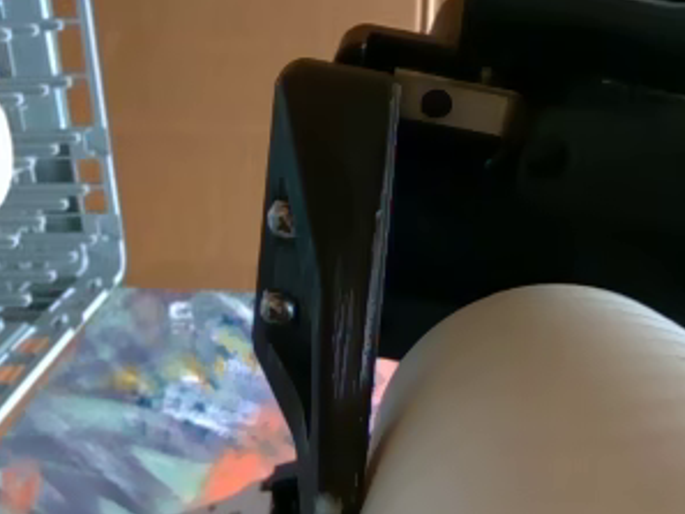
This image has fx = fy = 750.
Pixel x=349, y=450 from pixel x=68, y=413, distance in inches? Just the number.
43.7
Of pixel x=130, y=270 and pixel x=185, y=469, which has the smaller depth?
pixel x=130, y=270
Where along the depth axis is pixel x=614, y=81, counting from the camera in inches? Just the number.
5.8
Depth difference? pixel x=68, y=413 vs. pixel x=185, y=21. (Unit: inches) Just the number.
9.9
